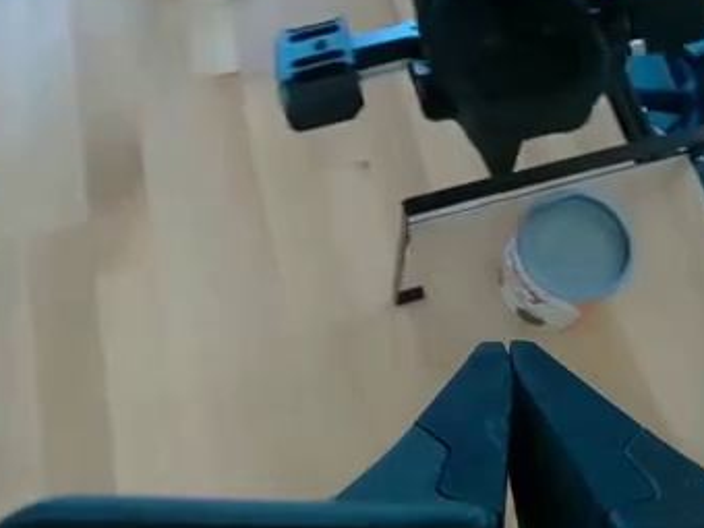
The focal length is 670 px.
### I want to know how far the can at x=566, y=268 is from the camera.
0.355 m

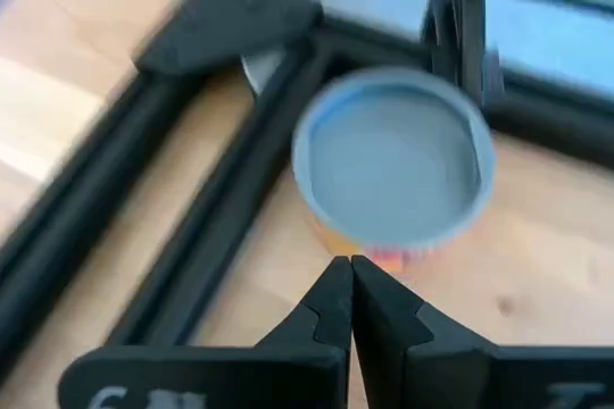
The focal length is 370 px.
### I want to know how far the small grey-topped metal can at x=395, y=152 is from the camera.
0.128 m

